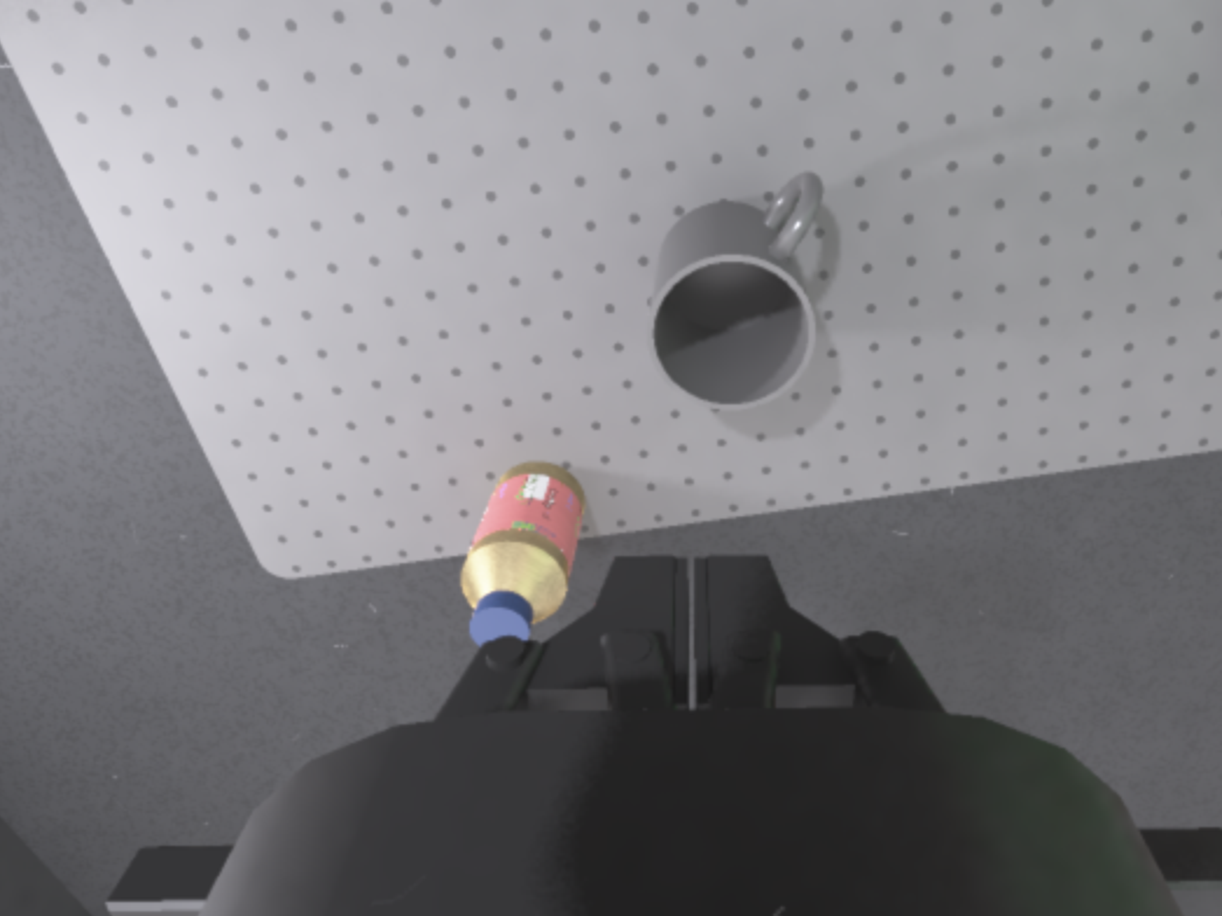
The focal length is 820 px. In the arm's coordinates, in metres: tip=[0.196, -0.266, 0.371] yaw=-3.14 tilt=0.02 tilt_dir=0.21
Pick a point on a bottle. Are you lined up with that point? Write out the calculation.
Bottle: pixel (522, 550)
Going straight down, the gripper lands at: (701, 147)
Error right in the picture ~ -0.092 m
Error up in the picture ~ -0.194 m
Picture right, in the arm's axes = (cos(yaw), sin(yaw)) = (cos(-3.14), sin(-3.14)) = (-1.000, -0.002)
Picture up, in the arm's axes = (-sin(yaw), cos(yaw)) = (0.002, -1.000)
Move = error right * picture right + error up * picture up = -0.092 * (-1.000, -0.002) + (-0.194) * (0.002, -1.000) = (0.092, 0.194) m
Goal = tip + move = (0.196, -0.266) + (0.092, 0.194) = (0.288, -0.072) m
Length of the move = sqrt(0.092**2 + 0.194**2) = 0.215 m
Lined up (within 0.02 m)? 0.215 >= 0.02, so no
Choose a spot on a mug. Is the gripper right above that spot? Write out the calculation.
Mug: pixel (734, 307)
Going straight down, the gripper lands at: (701, 147)
Error right in the picture ~ 0.020 m
Error up in the picture ~ -0.087 m
Picture right, in the arm's axes = (cos(yaw), sin(yaw)) = (cos(-3.14), sin(-3.14)) = (-1.000, -0.002)
Picture up, in the arm's axes = (-sin(yaw), cos(yaw)) = (0.002, -1.000)
Move = error right * picture right + error up * picture up = 0.020 * (-1.000, -0.002) + (-0.087) * (0.002, -1.000) = (-0.020, 0.087) m
Goal = tip + move = (0.196, -0.266) + (-0.020, 0.087) = (0.176, -0.179) m
Length of the move = sqrt((-0.020)**2 + 0.087**2) = 0.089 m
Lined up (within 0.02 m)? 0.089 >= 0.02, so no
